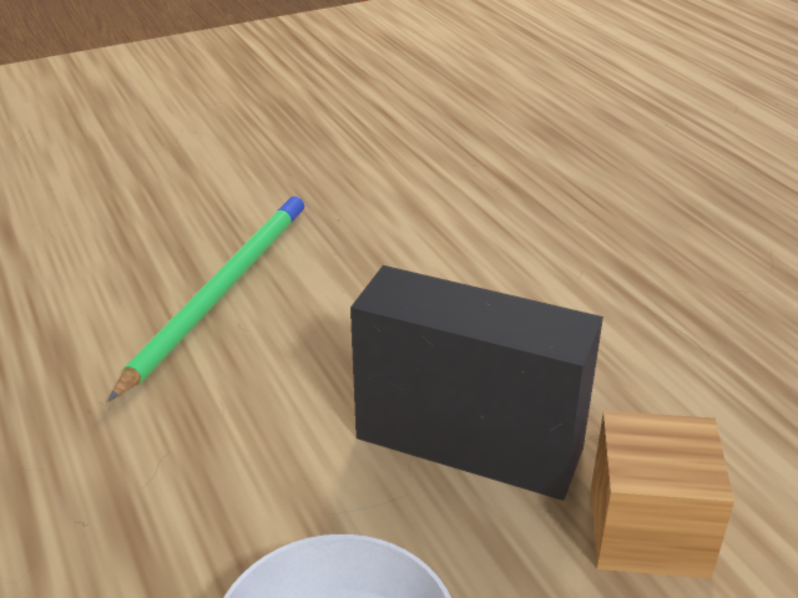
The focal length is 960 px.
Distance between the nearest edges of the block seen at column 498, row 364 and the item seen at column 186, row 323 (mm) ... 80
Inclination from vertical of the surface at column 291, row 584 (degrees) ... 7
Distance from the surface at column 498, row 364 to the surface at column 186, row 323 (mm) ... 137
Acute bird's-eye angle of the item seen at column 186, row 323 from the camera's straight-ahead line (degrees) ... 22
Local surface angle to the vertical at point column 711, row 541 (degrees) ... 0
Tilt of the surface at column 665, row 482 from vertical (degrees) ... 90
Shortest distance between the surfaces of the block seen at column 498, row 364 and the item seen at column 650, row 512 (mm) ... 6
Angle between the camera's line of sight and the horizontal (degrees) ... 36
